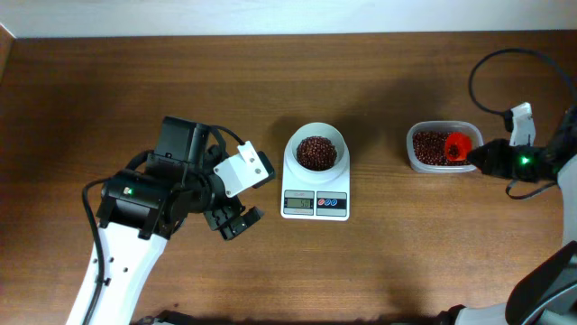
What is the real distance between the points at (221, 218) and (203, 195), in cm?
6.5
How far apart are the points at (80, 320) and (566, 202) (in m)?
0.588
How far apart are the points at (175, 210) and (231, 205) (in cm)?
14.6
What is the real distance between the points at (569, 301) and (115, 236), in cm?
47.8
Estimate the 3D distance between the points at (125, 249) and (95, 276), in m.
0.040
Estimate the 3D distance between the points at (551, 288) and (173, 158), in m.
0.442
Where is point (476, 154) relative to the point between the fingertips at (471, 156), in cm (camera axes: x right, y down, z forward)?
0.2, -0.3, -1.8
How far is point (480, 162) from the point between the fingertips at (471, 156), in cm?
3.3
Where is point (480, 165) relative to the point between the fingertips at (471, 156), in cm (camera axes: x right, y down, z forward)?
0.1, 1.8, -3.6
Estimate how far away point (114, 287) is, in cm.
41.7
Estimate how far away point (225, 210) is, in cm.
60.3
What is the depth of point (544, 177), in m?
0.660
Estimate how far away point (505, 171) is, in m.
0.718
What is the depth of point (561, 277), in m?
0.425
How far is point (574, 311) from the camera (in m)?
0.444
